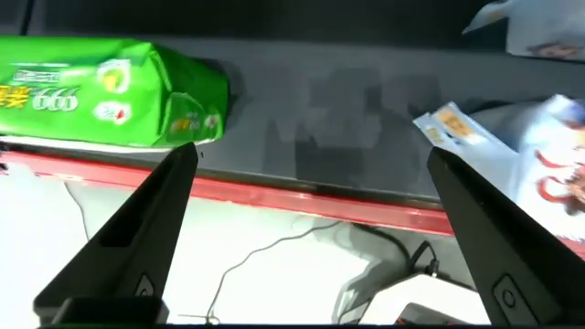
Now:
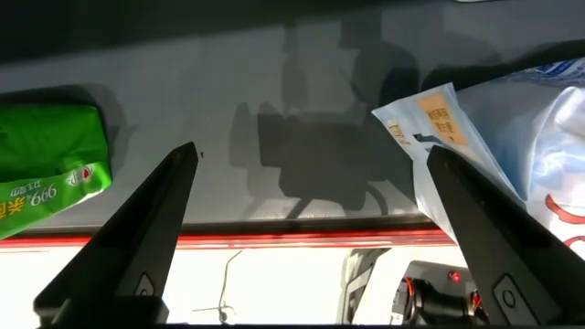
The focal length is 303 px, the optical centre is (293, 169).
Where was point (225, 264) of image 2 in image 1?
[222, 274]
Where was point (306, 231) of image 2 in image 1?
[367, 199]
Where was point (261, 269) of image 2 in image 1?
[257, 285]
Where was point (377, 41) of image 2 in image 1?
[445, 73]
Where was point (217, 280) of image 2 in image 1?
[211, 287]
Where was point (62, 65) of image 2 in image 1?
[207, 45]
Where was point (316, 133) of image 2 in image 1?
[389, 128]
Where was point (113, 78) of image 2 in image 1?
[243, 61]
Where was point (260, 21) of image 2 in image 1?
[363, 43]
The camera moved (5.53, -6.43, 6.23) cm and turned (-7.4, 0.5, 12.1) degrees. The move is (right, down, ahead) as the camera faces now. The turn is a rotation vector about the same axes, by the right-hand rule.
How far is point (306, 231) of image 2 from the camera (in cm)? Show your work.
Same point in image 1: (367, 199)
Lens distortion: small
Without the rotation = (367, 199) rotated by (7.4, -0.5, -12.1) degrees = (365, 144)
Disparity in y = 144 - 231 = -87 px
Pixels from centre = 144 - 169 = -25 px
Depth = (focal length · move down - pixels from centre · move ahead) / disparity = (303 · (-6.43) - (-25) · 6.23) / (-87) = (-1948.29 - (-155.75)) / (-87) = -1792.54 / (-87) = 20.6 cm
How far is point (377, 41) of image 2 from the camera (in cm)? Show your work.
Same point in image 1: (445, 73)
Lens distortion: small
Without the rotation = (445, 73) rotated by (7.4, -0.5, -12.1) degrees = (422, -3)
Disparity in x = 422 - 377 = 45 px
Pixels from centre = 422 - 293 = 129 px
Depth = (focal length · move right - pixels from centre · move ahead) / disparity = (303 · 5.53 - 129 · 6.23) / 45 = (1675.59 - 803.67) / 45 = 871.92 / 45 = 19.4 cm
